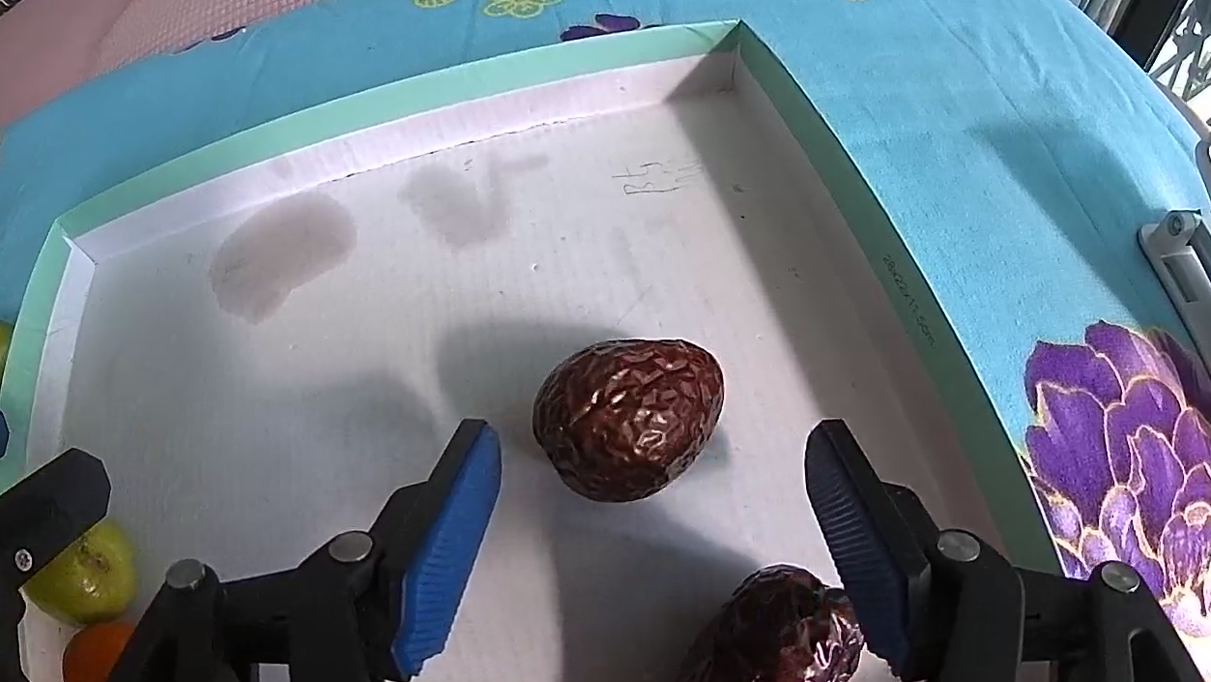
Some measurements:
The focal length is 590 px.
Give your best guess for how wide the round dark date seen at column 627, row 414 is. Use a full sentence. Measured across, the round dark date seen at column 627, row 414 comes to 1.5 inches.
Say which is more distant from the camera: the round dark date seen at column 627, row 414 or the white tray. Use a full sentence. Of the round dark date seen at column 627, row 414 and the white tray, the one sitting further away is the white tray.
